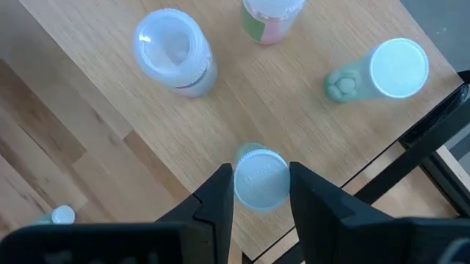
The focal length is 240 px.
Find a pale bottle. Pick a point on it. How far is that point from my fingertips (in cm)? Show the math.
Where the fingertips would meet: at (262, 173), depth ~ 10.9 cm
Pale bottle: at (174, 50), depth ~ 9.5 cm
Forward = object depth - fingertip depth = 9.5 - 10.9 = -1.4 cm
Right of the fingertips ~ -3.7 cm
Down from the fingertips ~ -5.2 cm
Straight-line distance = sqrt(forward**2 + right**2 + down**2) = sqrt((-1.4)**2 + (-3.7)**2 + (-5.2)**2) = 6.5 cm
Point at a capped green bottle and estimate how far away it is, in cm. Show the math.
Pixel: (382, 72)
Edge pixels: (374, 47), (377, 97)
Apparent size = sqrt((377 - 374)**2 + (97 - 47)**2) = 50 px
Actual size ~ 2.2 cm
Distance from the camera = focal length * actual size / apparent size = 240 * 2.2 / 50 = 10.6 cm
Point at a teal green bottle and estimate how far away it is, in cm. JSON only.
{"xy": [260, 178], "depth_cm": 10.6}
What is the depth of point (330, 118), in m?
0.165
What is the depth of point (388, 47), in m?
0.102
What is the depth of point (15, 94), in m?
0.301
